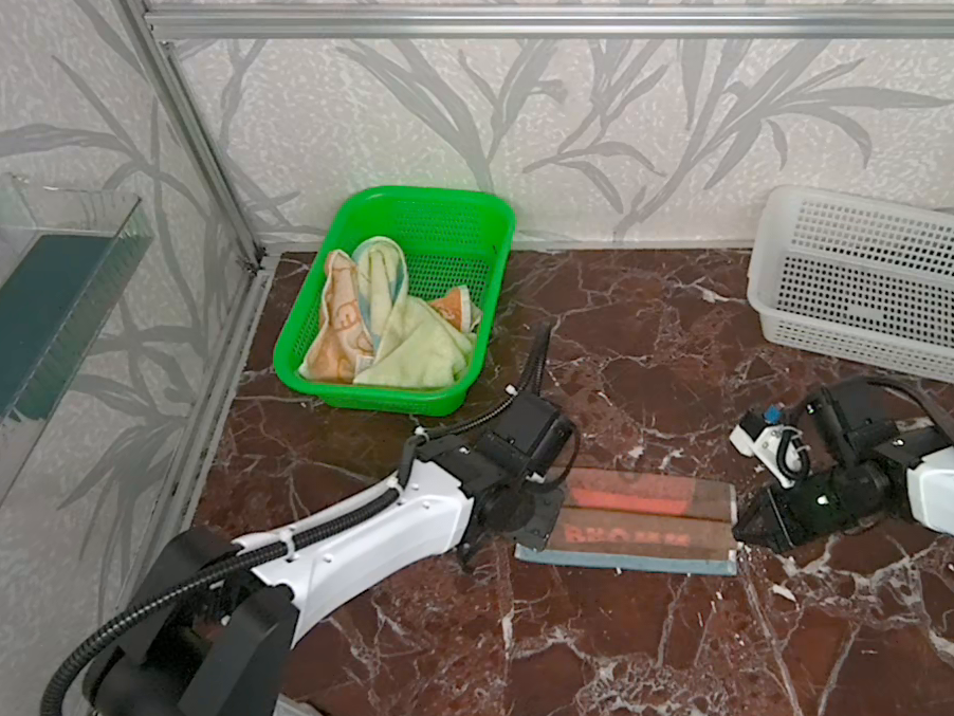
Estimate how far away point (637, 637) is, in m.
0.86
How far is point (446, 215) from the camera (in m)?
1.20
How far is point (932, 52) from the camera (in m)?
1.03
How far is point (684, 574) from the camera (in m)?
0.91
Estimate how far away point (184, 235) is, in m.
1.11
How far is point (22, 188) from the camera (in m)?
0.77
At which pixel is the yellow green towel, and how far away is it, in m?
(415, 344), 1.038 m
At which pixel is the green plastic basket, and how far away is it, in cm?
(395, 310), 106.6 cm
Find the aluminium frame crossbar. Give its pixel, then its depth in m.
(580, 20), 0.967 m
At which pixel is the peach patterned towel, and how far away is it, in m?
(342, 345), 1.034 m
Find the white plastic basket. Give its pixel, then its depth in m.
(935, 294), 1.175 m
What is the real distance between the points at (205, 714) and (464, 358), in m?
0.62
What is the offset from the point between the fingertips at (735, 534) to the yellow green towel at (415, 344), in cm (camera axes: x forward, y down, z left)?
16.8, -20.7, 39.6
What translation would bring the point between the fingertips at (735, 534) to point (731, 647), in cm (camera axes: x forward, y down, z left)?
-1.7, 11.9, 0.8
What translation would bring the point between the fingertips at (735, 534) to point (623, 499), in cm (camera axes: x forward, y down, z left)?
6.7, -2.3, 12.2
